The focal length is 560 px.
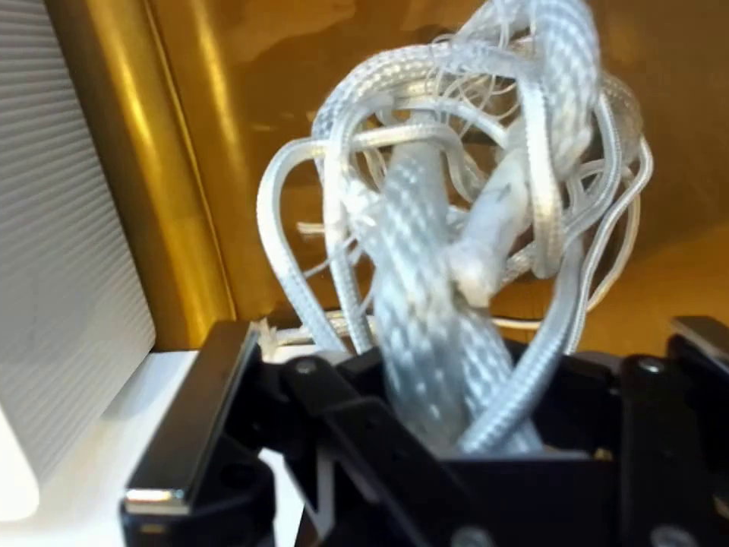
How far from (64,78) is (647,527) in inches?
14.80

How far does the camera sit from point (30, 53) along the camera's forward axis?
1.006 ft

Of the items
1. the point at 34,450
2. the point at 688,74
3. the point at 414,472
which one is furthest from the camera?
the point at 688,74

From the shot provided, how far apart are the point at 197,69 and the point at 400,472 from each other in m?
0.332

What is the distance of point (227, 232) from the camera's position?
1.287 ft

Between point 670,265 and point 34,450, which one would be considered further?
point 670,265

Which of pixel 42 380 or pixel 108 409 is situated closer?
pixel 42 380

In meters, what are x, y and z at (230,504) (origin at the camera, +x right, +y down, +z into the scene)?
(-0.021, 0.036, 0.085)

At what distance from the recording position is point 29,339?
0.283 m

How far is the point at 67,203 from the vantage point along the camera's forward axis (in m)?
0.324

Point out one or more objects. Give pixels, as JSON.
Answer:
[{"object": "cable", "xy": [421, 317]}]

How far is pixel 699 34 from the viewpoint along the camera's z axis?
33.2cm

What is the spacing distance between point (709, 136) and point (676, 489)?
0.339m

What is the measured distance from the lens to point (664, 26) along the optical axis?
1.090 feet

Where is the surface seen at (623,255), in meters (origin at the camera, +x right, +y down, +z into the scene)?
(0.171, -0.012, 0.376)

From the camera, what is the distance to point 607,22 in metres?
0.333

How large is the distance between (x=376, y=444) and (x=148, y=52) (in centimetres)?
33.4

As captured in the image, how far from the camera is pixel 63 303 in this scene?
1.026 ft
